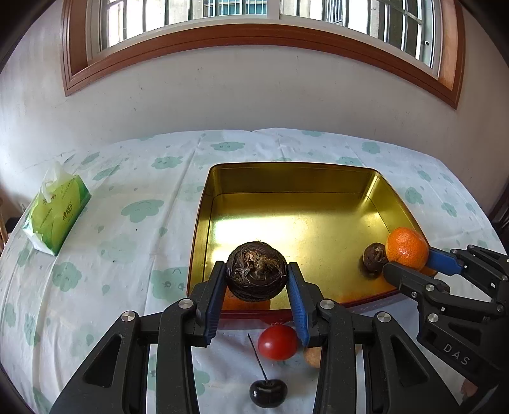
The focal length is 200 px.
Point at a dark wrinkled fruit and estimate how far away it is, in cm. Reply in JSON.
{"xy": [257, 272], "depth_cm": 10.3}
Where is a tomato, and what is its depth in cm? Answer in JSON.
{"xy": [278, 342], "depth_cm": 11.8}
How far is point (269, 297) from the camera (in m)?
0.107
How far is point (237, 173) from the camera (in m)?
0.243
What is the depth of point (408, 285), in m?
0.099
